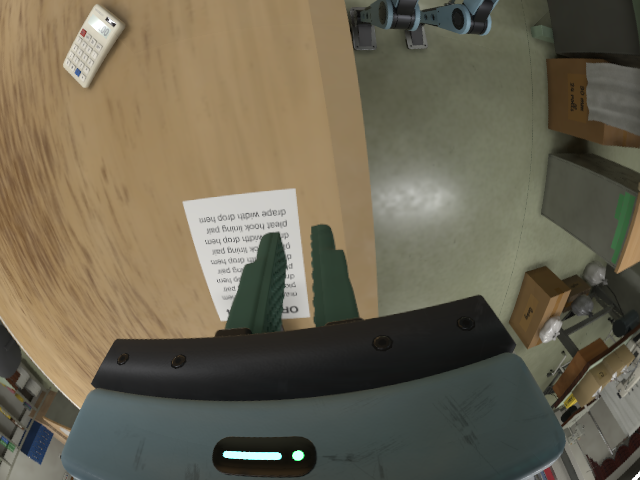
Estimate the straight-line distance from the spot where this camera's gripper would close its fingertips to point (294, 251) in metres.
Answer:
0.218

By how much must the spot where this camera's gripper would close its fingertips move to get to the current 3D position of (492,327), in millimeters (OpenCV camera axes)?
(52, 18, -99)

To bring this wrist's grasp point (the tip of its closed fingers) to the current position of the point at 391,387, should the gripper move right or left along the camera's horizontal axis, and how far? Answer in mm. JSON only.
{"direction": "right", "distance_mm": 26}

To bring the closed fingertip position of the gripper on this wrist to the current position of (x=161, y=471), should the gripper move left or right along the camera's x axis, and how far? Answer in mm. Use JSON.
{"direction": "left", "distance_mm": 18}

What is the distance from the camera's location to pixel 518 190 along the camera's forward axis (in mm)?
1238

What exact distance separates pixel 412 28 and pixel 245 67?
0.548 metres

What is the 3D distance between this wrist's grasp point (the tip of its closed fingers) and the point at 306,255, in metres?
0.222

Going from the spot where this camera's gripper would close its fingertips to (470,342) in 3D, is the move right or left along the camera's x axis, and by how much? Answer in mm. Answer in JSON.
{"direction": "right", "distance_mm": 45}

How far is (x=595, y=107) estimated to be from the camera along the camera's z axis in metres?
0.659

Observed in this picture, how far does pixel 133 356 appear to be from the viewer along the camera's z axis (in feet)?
0.199

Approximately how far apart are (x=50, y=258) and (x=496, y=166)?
1.699m

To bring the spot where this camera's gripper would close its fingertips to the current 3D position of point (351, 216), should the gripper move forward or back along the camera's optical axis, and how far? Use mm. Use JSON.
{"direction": "forward", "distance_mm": 197}

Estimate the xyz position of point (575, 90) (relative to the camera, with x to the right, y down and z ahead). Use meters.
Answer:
(1.232, -0.721, 0.774)

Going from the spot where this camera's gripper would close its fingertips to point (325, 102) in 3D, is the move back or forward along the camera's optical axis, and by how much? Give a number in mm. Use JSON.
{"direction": "forward", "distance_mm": 130}

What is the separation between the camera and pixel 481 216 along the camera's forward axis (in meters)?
1.305

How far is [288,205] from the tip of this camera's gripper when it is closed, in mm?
193

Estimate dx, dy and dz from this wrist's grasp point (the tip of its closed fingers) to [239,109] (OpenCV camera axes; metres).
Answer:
(-0.080, -0.150, 0.127)

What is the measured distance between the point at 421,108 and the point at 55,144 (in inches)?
48.34

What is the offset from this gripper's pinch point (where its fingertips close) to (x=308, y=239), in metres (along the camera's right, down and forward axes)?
(-0.003, -0.003, 0.209)

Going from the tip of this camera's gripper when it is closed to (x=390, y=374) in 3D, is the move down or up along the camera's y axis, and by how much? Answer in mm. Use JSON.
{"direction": "down", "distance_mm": 25}
